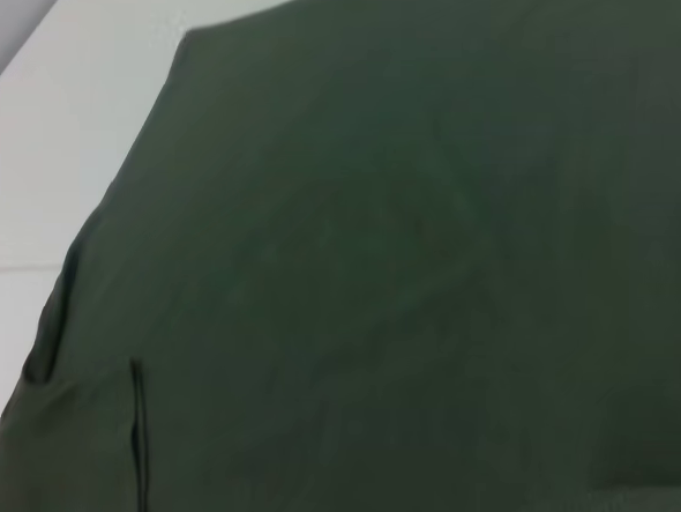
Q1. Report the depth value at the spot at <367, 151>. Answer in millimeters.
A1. 476mm

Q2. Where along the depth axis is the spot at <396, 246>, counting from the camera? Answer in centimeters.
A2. 41.0cm

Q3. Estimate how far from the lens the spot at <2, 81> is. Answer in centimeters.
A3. 87.3cm

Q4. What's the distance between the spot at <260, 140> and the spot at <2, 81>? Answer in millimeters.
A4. 501mm

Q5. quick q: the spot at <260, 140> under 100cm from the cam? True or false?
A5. true

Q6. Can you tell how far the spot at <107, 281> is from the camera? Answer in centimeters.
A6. 51.2cm

